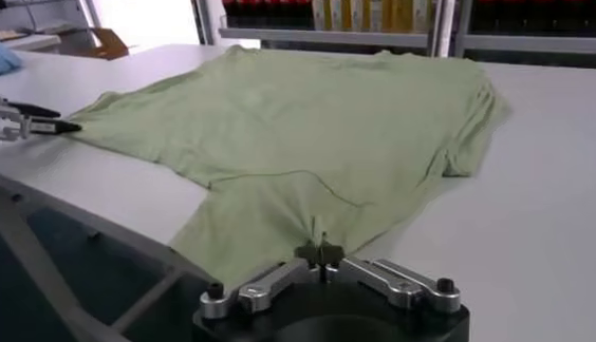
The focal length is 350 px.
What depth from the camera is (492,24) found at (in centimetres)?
101.8

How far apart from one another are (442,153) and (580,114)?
0.215 m

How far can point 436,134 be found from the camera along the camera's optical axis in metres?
0.396

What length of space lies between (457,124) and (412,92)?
115 millimetres

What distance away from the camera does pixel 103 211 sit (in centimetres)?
33.6

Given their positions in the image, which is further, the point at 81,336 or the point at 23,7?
the point at 23,7

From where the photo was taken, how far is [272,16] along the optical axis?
1370 mm

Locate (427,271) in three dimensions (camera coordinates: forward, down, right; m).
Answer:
(0.243, 0.072, 0.093)

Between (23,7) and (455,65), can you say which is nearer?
(455,65)

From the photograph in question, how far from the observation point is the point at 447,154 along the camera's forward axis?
358 mm

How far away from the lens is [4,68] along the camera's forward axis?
86.0cm

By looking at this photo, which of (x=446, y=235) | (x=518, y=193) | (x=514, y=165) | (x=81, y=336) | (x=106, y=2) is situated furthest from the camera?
(x=106, y=2)

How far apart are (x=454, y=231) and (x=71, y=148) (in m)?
0.470

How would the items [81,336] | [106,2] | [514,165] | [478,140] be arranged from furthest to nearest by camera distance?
1. [106,2]
2. [81,336]
3. [478,140]
4. [514,165]

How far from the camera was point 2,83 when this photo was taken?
0.759m

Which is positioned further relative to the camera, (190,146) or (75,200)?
(190,146)

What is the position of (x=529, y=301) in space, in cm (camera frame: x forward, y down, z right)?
(21.5, 8.4, 15.0)

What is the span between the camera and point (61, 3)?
9.267 feet

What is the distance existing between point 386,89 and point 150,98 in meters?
0.387

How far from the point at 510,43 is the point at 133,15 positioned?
256.9cm

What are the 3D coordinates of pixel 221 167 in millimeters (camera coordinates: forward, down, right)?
(378, -4, -82)

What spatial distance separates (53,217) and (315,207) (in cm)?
167.7

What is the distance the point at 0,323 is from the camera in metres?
1.104
